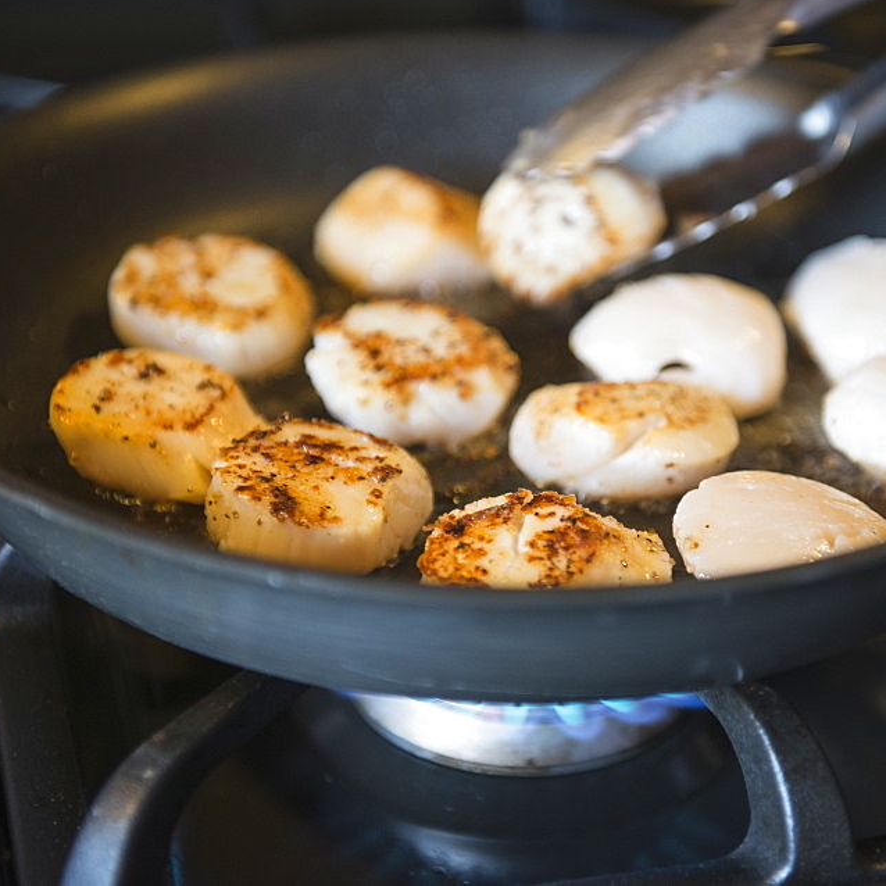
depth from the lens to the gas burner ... 40.2 centimetres
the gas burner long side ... 6.9 centimetres
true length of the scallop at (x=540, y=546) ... 5.1 centimetres
